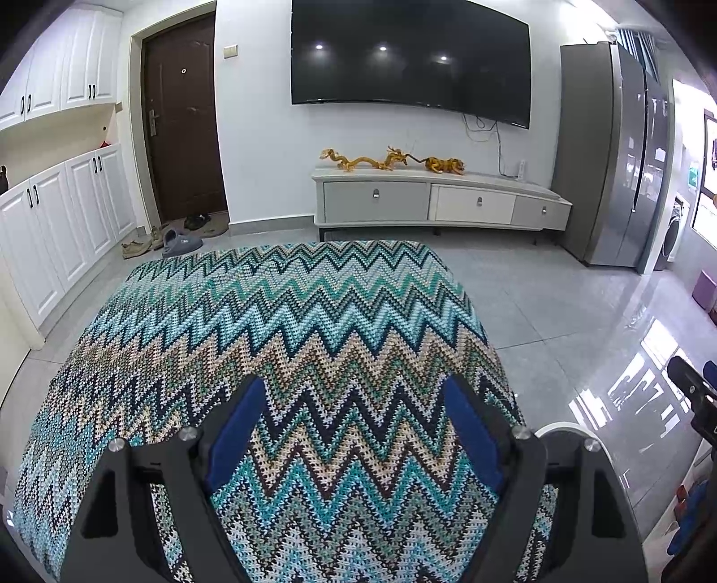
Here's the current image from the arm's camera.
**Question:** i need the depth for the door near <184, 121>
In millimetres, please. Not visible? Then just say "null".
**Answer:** 1619

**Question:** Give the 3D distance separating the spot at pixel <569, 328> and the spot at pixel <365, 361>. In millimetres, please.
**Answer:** 1213

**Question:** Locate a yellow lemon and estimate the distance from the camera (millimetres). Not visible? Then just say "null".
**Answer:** null

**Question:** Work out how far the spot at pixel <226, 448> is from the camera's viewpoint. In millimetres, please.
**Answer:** 73

